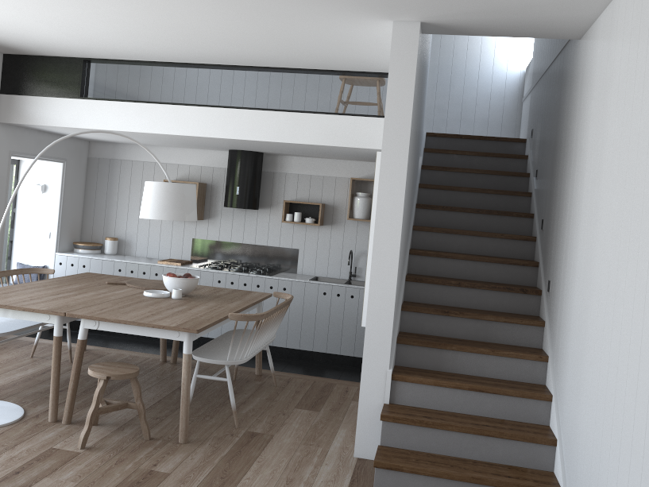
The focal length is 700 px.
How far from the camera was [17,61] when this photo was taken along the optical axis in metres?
6.85

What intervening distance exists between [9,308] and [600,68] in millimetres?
4019

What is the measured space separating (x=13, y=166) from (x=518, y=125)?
5.94 meters

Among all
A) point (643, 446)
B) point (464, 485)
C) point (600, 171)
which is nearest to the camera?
point (643, 446)

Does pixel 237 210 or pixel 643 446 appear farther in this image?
pixel 237 210

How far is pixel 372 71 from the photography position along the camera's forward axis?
6.25 metres

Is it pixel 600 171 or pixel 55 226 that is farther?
pixel 55 226

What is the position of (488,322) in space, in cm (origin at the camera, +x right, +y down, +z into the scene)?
(116, 55, 505)

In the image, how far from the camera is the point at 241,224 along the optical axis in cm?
851

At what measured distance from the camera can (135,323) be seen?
4.58 meters

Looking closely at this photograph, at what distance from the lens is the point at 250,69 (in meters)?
6.54

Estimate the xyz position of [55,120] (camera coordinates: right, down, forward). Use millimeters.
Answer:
(-2673, -1219, 6807)

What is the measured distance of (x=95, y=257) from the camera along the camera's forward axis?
823 centimetres

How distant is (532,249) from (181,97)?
11.5 ft

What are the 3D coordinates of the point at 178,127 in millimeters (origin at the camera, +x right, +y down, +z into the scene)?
(-1399, -1107, 6607)

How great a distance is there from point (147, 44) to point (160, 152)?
2.88 metres

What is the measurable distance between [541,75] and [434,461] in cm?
382

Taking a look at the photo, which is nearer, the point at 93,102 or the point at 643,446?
the point at 643,446

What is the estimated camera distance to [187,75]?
6.65 metres

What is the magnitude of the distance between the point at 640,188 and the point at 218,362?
10.1 ft

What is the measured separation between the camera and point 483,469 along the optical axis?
414 centimetres

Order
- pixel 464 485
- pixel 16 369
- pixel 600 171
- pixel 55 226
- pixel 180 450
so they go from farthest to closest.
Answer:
1. pixel 55 226
2. pixel 16 369
3. pixel 180 450
4. pixel 464 485
5. pixel 600 171

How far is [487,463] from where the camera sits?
4.25 meters
